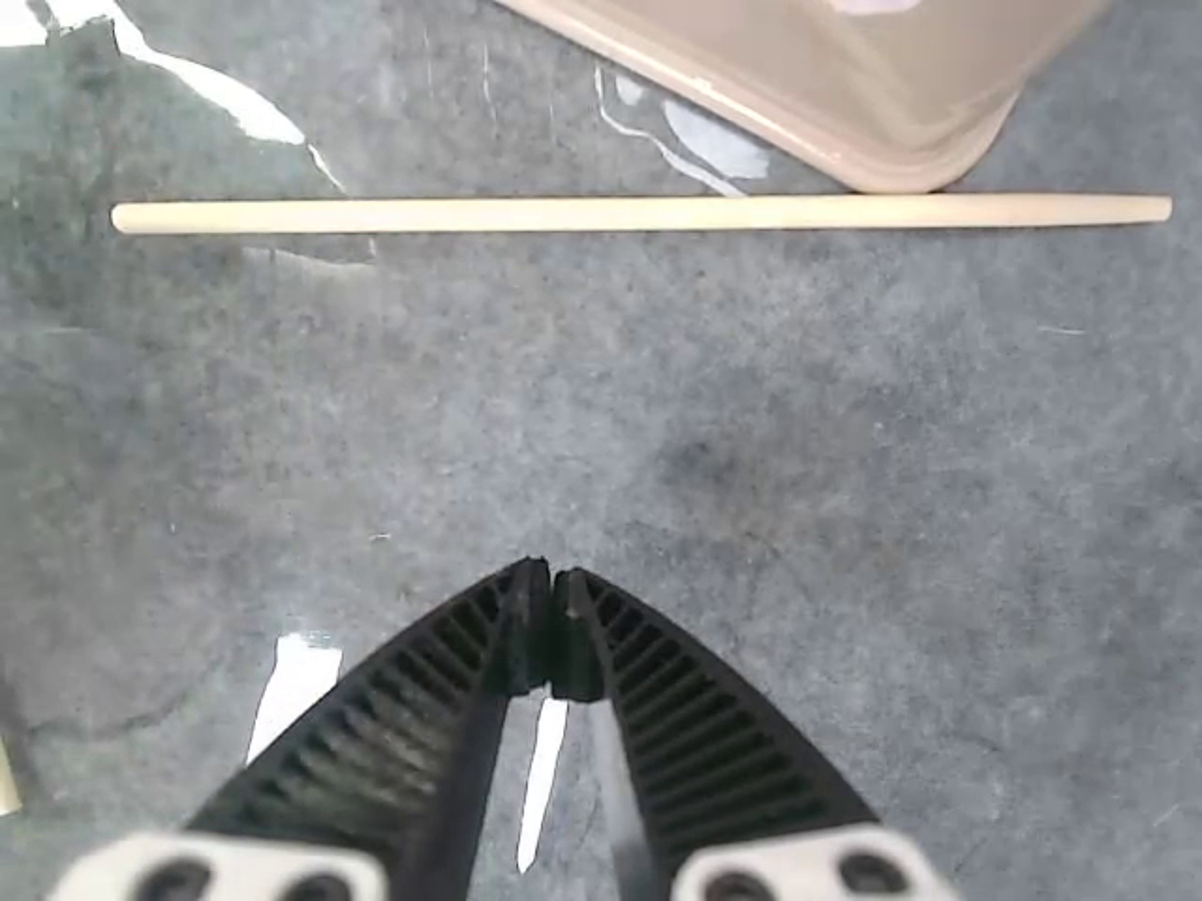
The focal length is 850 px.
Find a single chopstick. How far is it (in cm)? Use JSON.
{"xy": [639, 214], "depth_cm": 16.1}
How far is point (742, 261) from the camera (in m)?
0.16
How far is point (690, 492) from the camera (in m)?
0.16
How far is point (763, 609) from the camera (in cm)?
16.0
